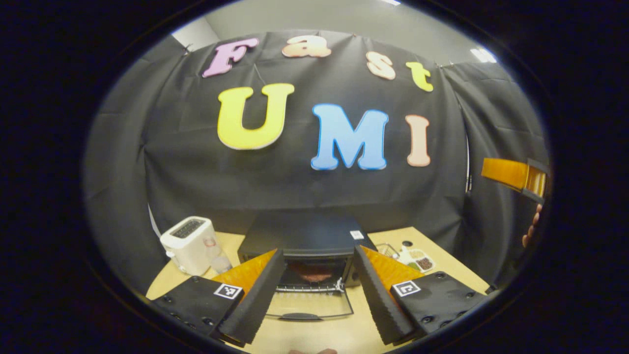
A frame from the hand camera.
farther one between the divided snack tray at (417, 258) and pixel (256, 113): pixel (256, 113)
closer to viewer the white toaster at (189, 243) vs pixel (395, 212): white toaster at (189, 243)
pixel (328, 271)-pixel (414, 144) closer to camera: pixel (328, 271)
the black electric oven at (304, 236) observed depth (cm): 40.4
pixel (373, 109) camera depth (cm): 63.5
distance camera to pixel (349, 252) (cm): 33.2
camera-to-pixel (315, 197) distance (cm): 68.2
